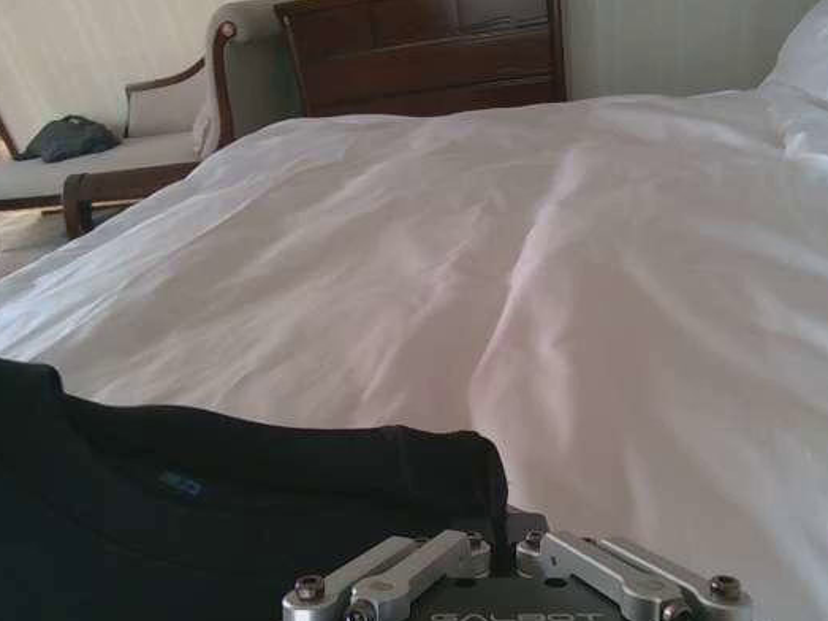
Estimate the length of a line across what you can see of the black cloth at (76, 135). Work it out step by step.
Real size: about 39.8 cm
Edge pixels: (28, 146), (108, 128)
Size in the image = sqrt((108 - 28)^2 + (146 - 128)^2) = 82 px
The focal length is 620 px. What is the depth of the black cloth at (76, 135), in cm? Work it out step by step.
Distance = focal length * real size / size in the image = 620 * 39.8 / 82 = 300.9 cm
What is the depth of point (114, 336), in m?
0.517
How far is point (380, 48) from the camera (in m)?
2.417
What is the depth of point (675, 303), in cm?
42.9
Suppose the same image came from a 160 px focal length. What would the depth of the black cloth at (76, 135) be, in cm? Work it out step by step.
Distance = focal length * real size / size in the image = 160 * 39.8 / 82 = 77.7 cm
